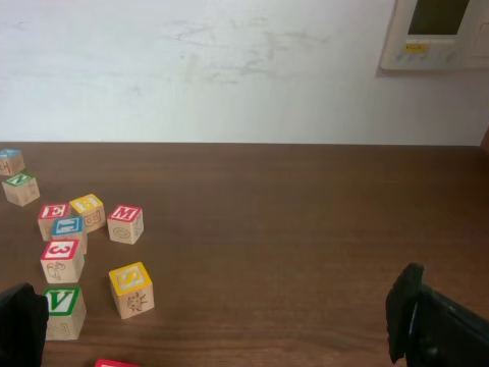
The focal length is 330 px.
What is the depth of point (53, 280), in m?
0.319
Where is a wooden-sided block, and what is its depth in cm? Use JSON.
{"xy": [67, 311], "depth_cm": 25.9}
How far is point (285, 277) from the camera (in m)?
0.333
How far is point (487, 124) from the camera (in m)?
0.625
